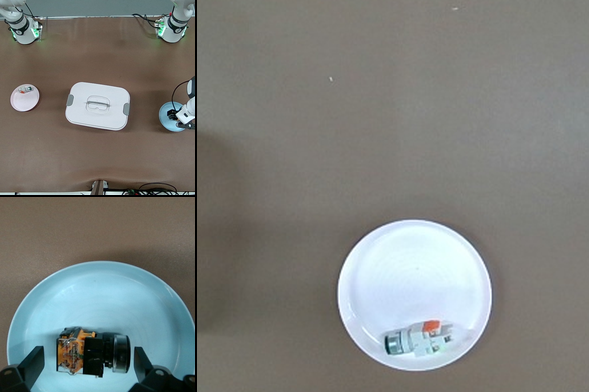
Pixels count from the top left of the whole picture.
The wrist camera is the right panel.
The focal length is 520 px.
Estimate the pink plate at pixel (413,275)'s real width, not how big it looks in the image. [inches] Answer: 7.3in
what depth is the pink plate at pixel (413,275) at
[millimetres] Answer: 624mm
